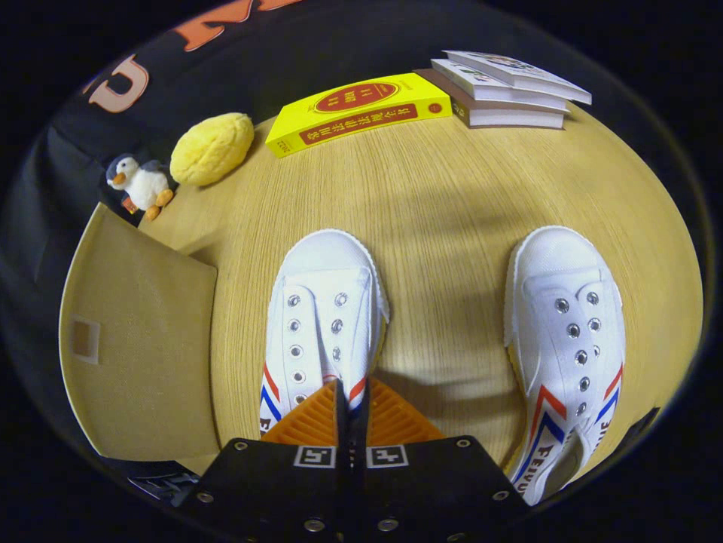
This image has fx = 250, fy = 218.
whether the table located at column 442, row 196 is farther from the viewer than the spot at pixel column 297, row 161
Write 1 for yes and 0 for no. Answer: 0
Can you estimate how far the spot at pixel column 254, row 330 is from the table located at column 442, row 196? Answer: 9.2 in
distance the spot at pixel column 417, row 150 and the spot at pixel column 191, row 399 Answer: 15.6 in
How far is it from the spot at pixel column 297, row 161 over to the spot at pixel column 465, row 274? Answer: 11.3 in
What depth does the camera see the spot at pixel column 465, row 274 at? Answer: 7.1 in
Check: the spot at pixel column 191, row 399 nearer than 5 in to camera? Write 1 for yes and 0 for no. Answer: 0
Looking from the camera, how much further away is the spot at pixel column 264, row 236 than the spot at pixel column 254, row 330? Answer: 2.0 in
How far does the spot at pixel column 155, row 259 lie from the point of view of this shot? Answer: 7.1 in
